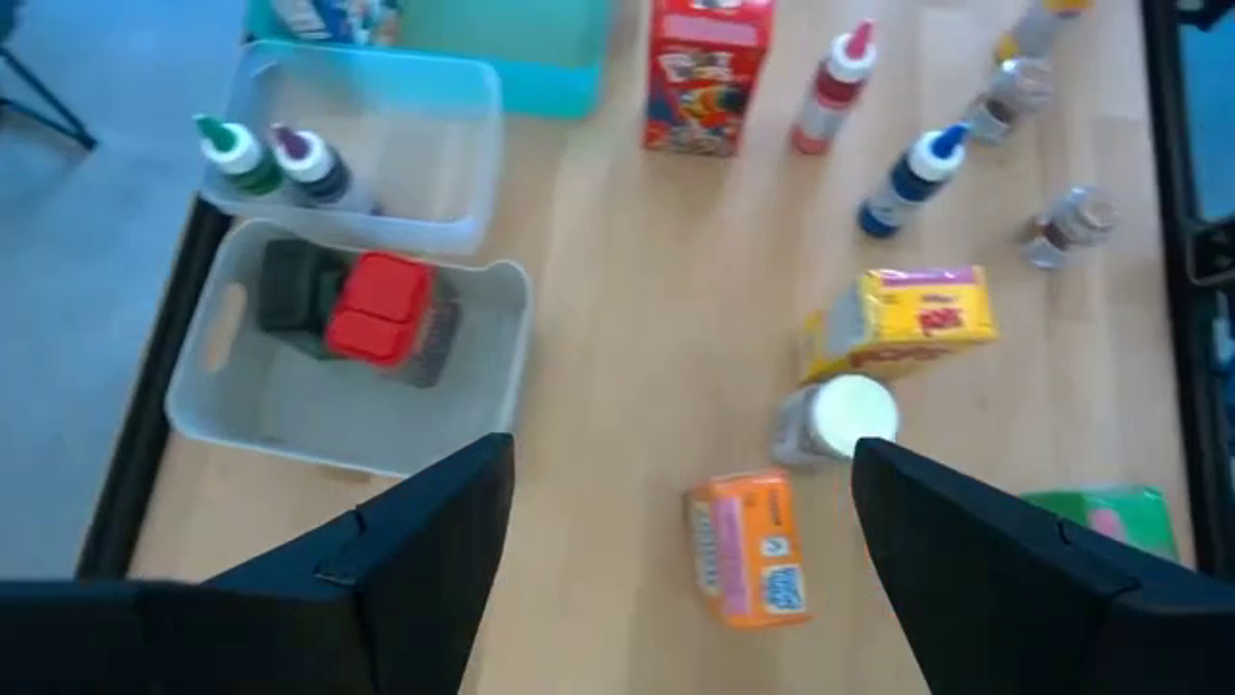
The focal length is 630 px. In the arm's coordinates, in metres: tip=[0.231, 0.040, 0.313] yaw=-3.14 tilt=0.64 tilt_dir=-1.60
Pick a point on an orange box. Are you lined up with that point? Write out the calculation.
Orange box: at (740, 508)
Spot straight below the gripper: (630, 522)
Error right in the picture ≈ 0.050 m
Error up in the picture ≈ 0.003 m
Picture right, in the arm's axes = (cos(yaw), sin(yaw)) = (cos(-3.14), sin(-3.14)) = (-1.000, -0.002)
Picture up, in the arm's axes = (-sin(yaw), cos(yaw)) = (0.002, -1.000)
Move = error right · picture right + error up · picture up = 0.050 · (-1.000, -0.002) + 0.003 · (0.002, -1.000) = (-0.050, -0.003) m
Goal = tip + move = (0.231, 0.040) + (-0.050, -0.003) = (0.181, 0.037) m
Length of the move = √((-0.050)² + (-0.003)²) = 0.050 m
Lined up (within 0.02 m)? 0.050 ≥ 0.02, so no
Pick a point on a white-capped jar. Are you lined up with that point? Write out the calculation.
White-capped jar: at (838, 412)
Spot straight below the gripper: (630, 522)
Error right in the picture ≈ 0.109 m
Error up in the picture ≈ 0.054 m
Picture right, in the arm's axes = (cos(yaw), sin(yaw)) = (cos(-3.14), sin(-3.14)) = (-1.000, -0.002)
Picture up, in the arm's axes = (-sin(yaw), cos(yaw)) = (0.002, -1.000)
Move = error right · picture right + error up · picture up = 0.109 · (-1.000, -0.002) + 0.054 · (0.002, -1.000) = (-0.109, -0.054) m
Goal = tip + move = (0.231, 0.040) + (-0.109, -0.054) = (0.122, -0.014) m
Length of the move = √((-0.109)² + (-0.054)²) = 0.122 m
Lined up (within 0.02 m)? 0.122 ≥ 0.02, so no
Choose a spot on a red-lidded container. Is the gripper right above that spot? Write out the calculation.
Red-lidded container: at (392, 327)
Spot straight below the gripper: (630, 522)
Error right in the picture ≈ -0.141 m
Error up in the picture ≈ 0.108 m
Picture right, in the arm's axes = (cos(yaw), sin(yaw)) = (cos(-3.14), sin(-3.14)) = (-1.000, -0.002)
Picture up, in the arm's axes = (-sin(yaw), cos(yaw)) = (0.002, -1.000)
Move = error right · picture right + error up · picture up = -0.141 · (-1.000, -0.002) + 0.108 · (0.002, -1.000) = (0.141, -0.108) m
Goal = tip + move = (0.231, 0.040) + (0.141, -0.108) = (0.372, -0.068) m
Length of the move = √(0.141² + (-0.108)²) = 0.178 m
Lined up (within 0.02 m)? 0.178 ≥ 0.02, so no
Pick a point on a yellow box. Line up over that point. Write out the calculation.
Yellow box: at (911, 315)
Spot straight below the gripper: (630, 522)
Error right in the picture ≈ 0.145 m
Error up in the picture ≈ 0.101 m
Picture right, in the arm's axes = (cos(yaw), sin(yaw)) = (cos(-3.14), sin(-3.14)) = (-1.000, -0.002)
Picture up, in the arm's axes = (-sin(yaw), cos(yaw)) = (0.002, -1.000)
Move = error right · picture right + error up · picture up = 0.145 · (-1.000, -0.002) + 0.101 · (0.002, -1.000) = (-0.145, -0.101) m
Goal = tip + move = (0.231, 0.040) + (-0.145, -0.101) = (0.086, -0.061) m
Length of the move = √((-0.145)² + (-0.101)²) = 0.177 m
Already lined up (within 0.02 m)? 0.177 ≥ 0.02, so no
